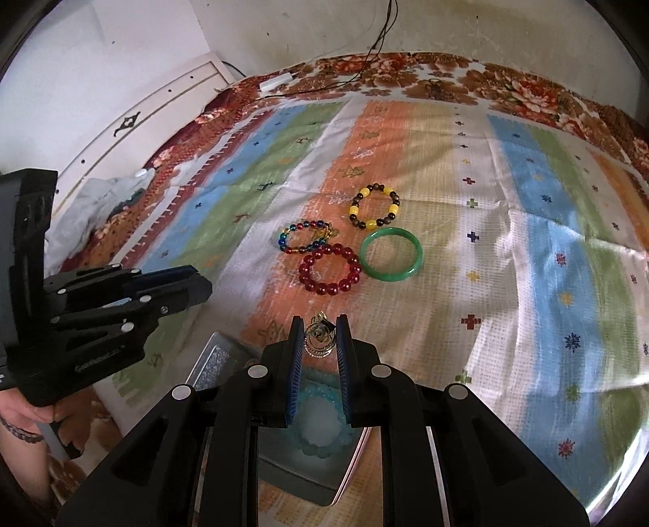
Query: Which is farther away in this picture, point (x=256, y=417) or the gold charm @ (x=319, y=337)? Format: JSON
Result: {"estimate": "gold charm @ (x=319, y=337)"}
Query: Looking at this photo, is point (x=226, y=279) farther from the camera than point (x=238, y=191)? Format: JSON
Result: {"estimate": false}
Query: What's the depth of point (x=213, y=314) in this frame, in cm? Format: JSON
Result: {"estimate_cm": 27.5}
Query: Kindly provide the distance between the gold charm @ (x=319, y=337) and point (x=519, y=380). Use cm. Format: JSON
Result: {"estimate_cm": 20.1}
